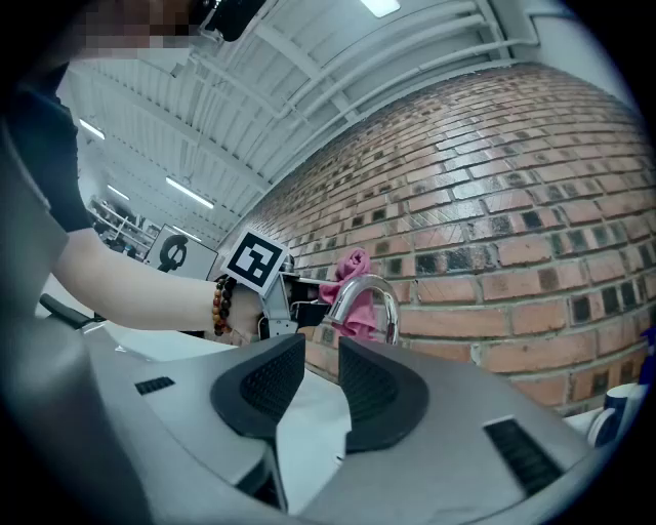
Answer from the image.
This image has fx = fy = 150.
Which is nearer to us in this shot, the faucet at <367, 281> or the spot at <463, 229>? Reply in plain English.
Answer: The faucet at <367, 281>.
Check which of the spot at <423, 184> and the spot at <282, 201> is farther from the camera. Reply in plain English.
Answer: the spot at <282, 201>
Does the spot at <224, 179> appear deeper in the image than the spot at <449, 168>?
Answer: yes
